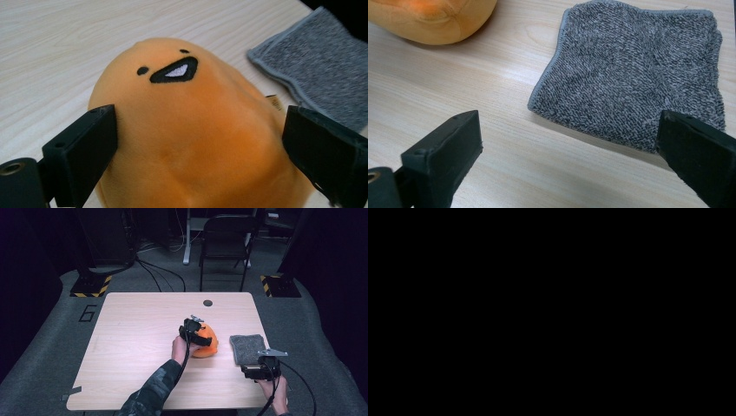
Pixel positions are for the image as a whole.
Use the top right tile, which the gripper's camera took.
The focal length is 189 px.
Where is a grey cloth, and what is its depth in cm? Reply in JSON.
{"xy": [637, 74], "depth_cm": 15.1}
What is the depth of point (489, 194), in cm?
13.9
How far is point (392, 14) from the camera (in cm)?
15.1
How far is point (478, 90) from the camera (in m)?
0.180
